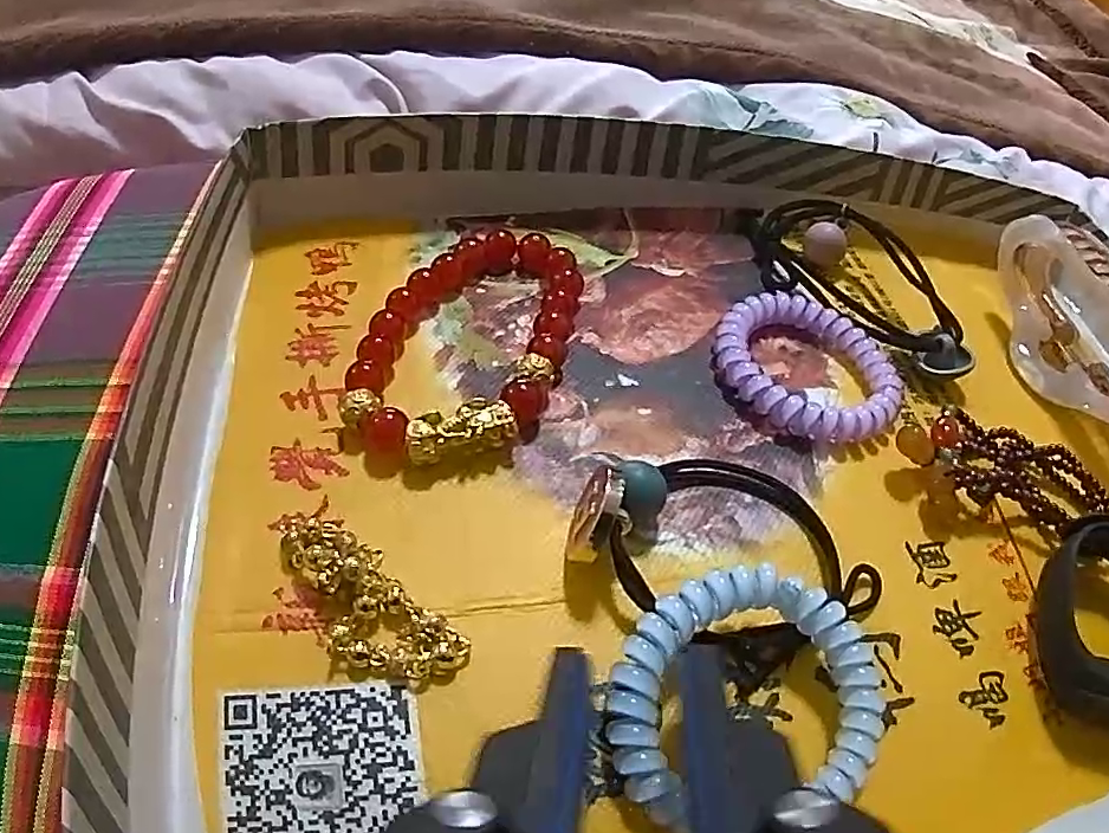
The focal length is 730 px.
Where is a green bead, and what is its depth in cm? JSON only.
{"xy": [647, 491], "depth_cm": 14.9}
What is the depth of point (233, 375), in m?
0.161
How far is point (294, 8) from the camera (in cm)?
39.7
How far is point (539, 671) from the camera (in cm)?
13.3
